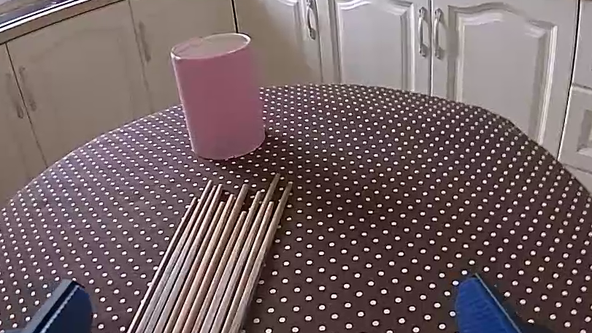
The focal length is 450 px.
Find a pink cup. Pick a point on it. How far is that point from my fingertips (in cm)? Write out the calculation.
Where the fingertips would meet: at (280, 276), depth ≈ 12.9 cm
Pink cup: at (213, 66), depth ≈ 39.6 cm
Ahead = object depth − fingertip depth = 39.6 − 12.9 = 26.7 cm
Right of the fingertips ≈ -5.8 cm
Down from the fingertips ≈ -11.3 cm
Straight-line distance = √(ahead² + right² + down²) = √(26.7² + (-5.8)² + (-11.3)²) = 29.6 cm
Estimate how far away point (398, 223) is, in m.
0.33
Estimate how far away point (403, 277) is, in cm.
28.3
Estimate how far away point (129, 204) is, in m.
0.40
